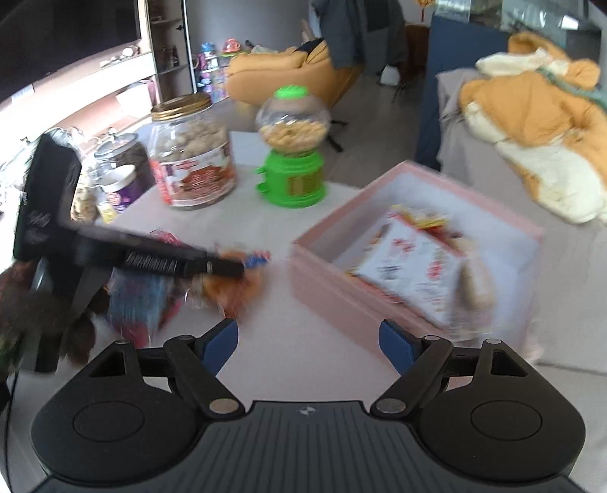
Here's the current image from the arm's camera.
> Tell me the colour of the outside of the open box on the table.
The outside of the box is light pink.
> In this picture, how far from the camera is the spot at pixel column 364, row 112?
86.7 in
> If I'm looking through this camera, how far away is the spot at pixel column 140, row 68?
59.3 in
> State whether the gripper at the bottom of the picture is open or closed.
It is open
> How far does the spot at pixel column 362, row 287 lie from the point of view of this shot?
7.4 in
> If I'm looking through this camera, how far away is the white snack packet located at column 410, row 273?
8.7 in
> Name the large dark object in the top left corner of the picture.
A television screen
